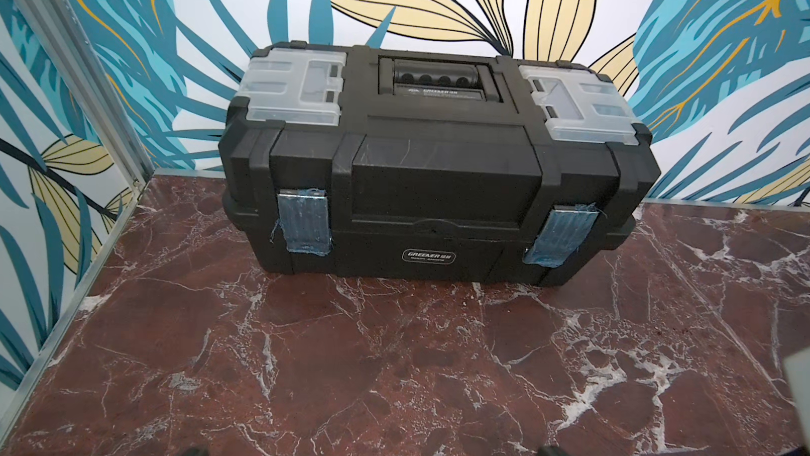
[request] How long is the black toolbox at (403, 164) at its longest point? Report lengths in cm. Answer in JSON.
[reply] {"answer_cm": 38.8}
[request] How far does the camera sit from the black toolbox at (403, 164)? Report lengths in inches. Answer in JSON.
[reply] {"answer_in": 11.4}
